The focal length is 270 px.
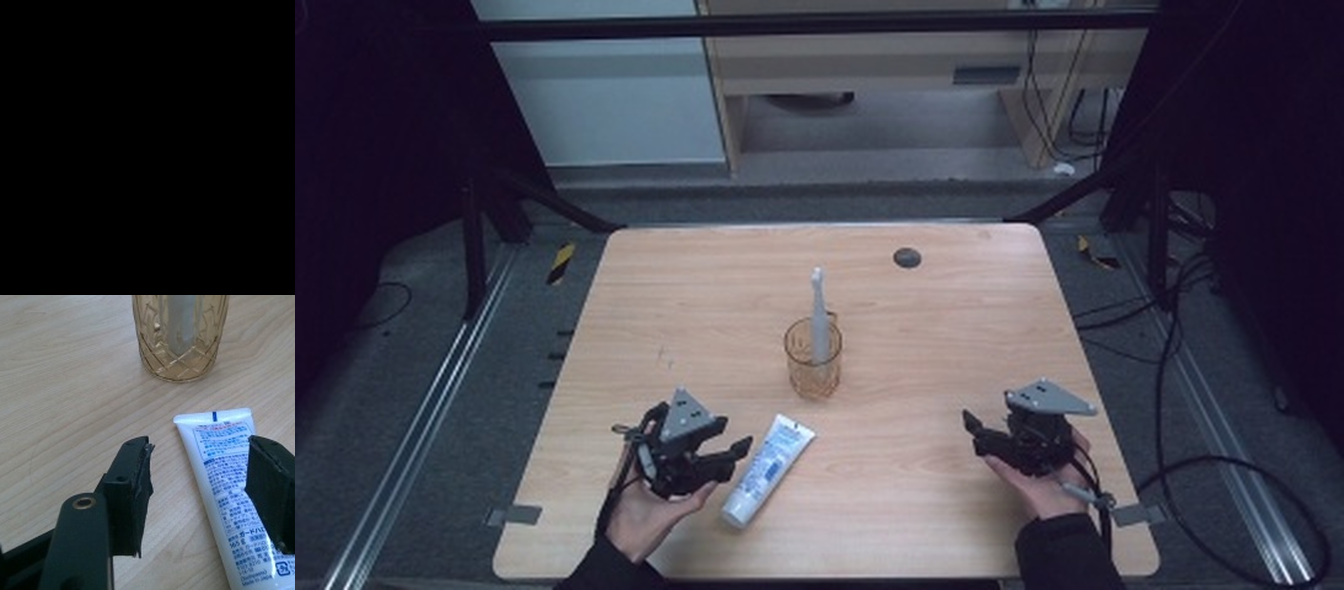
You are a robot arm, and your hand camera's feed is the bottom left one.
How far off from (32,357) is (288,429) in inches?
9.49

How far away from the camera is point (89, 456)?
0.204 m

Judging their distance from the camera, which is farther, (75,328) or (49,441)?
(75,328)

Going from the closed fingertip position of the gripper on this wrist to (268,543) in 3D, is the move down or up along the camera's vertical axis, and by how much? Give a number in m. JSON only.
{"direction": "down", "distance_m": 0.043}

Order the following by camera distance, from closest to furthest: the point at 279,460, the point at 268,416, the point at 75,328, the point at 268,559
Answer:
1. the point at 279,460
2. the point at 268,559
3. the point at 268,416
4. the point at 75,328

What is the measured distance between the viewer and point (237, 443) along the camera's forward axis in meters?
0.176

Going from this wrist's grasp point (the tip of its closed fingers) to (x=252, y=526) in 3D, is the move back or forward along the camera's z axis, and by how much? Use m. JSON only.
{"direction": "forward", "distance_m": 0.023}

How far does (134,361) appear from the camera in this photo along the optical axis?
10.01 inches

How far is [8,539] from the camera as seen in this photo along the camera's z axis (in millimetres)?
176

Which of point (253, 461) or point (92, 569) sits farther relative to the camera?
point (253, 461)

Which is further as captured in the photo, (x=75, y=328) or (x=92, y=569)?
(x=75, y=328)

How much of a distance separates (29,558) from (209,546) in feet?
0.405

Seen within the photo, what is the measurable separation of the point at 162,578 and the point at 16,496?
11.3 centimetres

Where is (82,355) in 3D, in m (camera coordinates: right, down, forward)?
(-0.061, -0.083, 0.262)

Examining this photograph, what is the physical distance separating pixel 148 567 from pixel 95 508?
0.110 meters

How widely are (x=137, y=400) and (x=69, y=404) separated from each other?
0.057m

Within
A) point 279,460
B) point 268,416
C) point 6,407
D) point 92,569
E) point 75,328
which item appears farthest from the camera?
point 75,328

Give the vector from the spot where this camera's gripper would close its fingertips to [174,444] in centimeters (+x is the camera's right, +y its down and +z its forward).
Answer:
(0.1, -0.6, 9.2)

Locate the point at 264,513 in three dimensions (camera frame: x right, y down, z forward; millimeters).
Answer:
(38, 23, 83)

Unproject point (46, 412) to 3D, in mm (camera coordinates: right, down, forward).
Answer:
(-83, -25, 228)

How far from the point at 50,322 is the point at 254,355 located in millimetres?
215

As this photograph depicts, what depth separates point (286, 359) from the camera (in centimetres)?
24.5

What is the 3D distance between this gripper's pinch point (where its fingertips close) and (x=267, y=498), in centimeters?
3.7

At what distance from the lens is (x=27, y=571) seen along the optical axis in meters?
0.065

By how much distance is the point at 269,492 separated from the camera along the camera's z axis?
0.079 meters

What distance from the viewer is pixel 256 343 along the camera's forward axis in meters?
0.259

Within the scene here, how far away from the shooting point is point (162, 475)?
0.628ft
